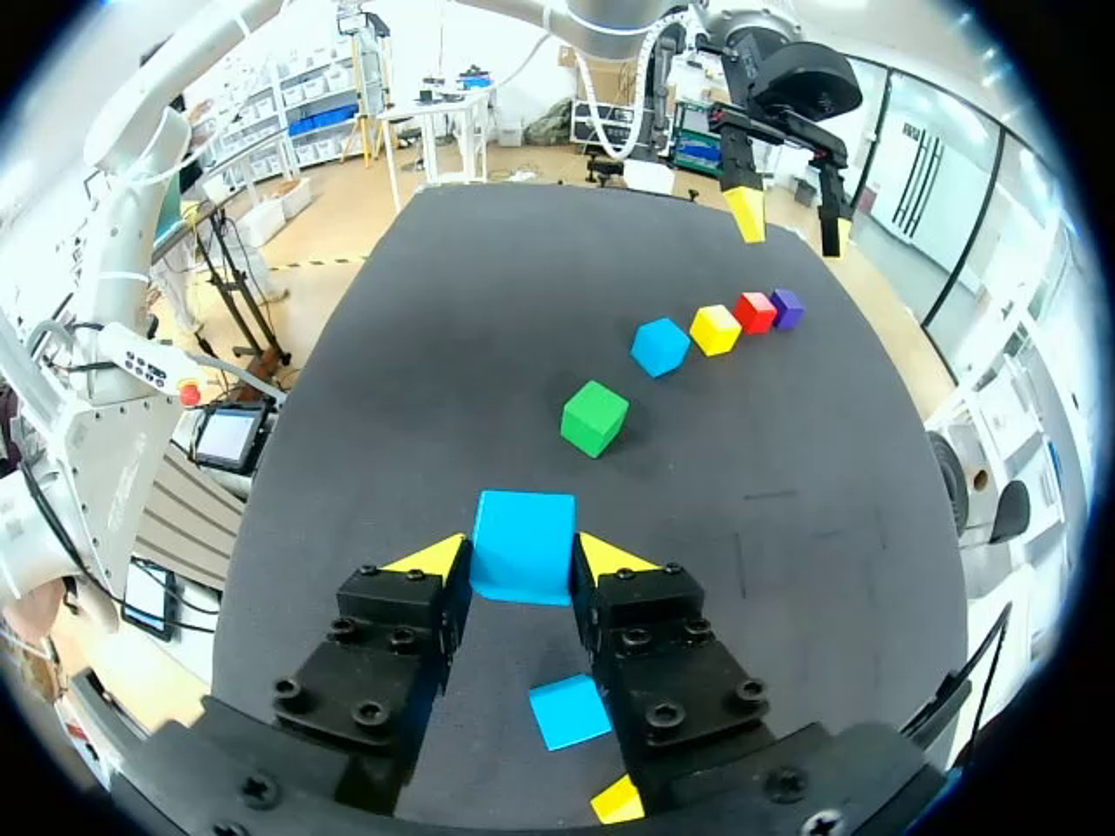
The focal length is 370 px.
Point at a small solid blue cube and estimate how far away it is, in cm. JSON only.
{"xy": [525, 530], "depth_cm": 10.0}
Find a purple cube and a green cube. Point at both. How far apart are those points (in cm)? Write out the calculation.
Purple cube: at (784, 300), depth ≈ 30.7 cm
Green cube: at (594, 413), depth ≈ 21.7 cm
Difference across the image ≈ 25.3 cm
Depth difference = 30.7 − 21.7 = 9.0 cm
Straight-line distance = √(difference across the image² + depth difference²) = √(25.3² + 9.0²) = 26.9 cm
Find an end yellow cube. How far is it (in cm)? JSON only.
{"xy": [715, 330], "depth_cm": 27.3}
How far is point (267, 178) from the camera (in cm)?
310.9
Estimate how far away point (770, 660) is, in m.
0.147
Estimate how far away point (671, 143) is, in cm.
285.8
